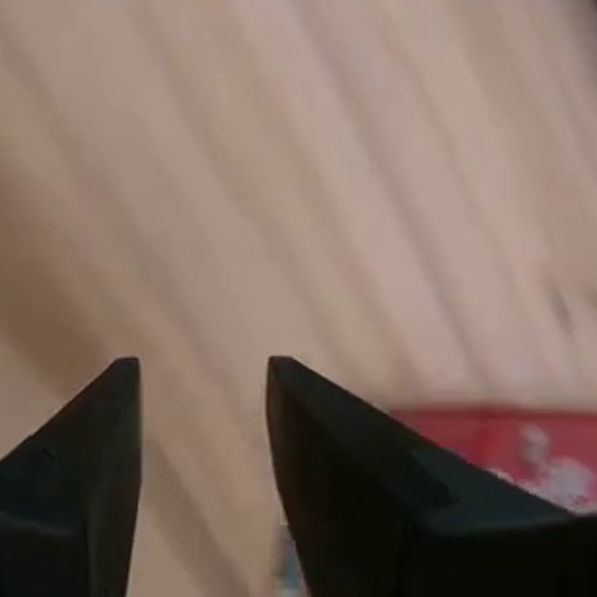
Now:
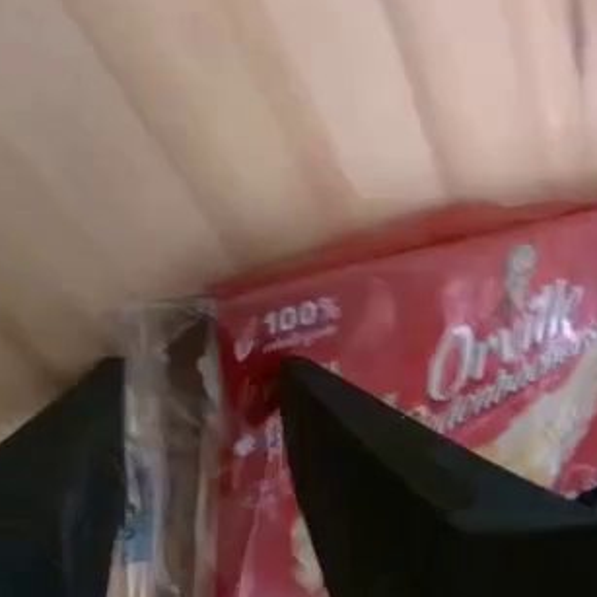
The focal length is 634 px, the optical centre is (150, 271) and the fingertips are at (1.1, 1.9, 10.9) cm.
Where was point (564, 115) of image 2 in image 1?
[562, 357]
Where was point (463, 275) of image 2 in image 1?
[492, 436]
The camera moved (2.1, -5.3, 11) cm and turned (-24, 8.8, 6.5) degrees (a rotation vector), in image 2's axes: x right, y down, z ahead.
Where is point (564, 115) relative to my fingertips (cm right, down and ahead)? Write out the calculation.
In image 1: (562, 357)
Lens distortion: small
Without the rotation = (562, 357) rotated by (24, -8.8, -6.5) degrees = (441, 49)
Parallax in x = 441 - 564 = -123 px
Pixels from centre = 441 - 150 = 291 px
Depth = (focal length * move right - pixels from centre * move ahead) / parallax = (634 * 2.1 - 291 * 11) / (-123) = (1331.4 - 3201) / (-123) = -1869.6 / (-123) = 15.2 cm
Right of the camera ≈ 10.1 cm
Down from the camera ≈ -3.8 cm
From the fingertips = (right, down, depth) - fingertips = (10.1, -3.8, 15.2) - (1.1, 1.9, 10.9) = (9.0, -5.7, 4.3) cm
Between the fingers? no
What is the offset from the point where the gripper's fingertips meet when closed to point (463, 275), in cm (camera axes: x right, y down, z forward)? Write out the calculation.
In image 1: (492, 436)
Lens distortion: small
Without the rotation = (492, 436) rotated by (24, -8.8, -6.5) degrees = (373, 132)
Parallax in y = 132 - 275 = -143 px
Pixels from centre = 132 - 271 = -139 px
Depth = (focal length * move down - pixels from centre * move ahead) / parallax = (634 * (-5.3) - (-139) * 11) / (-143) = (-3360.2 - (-1529)) / (-143) = -1831.2 / (-143) = 12.8 cm
Right of the camera = (x - centre x) * depth / focal length = (463 - 150) * 12.8 / 634 = 6.3 cm
Down from the camera = (y - centre y) * depth / focal length = (275 - 271) * 12.8 / 634 = 0.1 cm
From the fingertips = (right, down, depth) - fingertips = (6.3, 0.1, 12.8) - (1.1, 1.9, 10.9) = (5.2, -1.8, 1.9) cm
Between the fingers? no
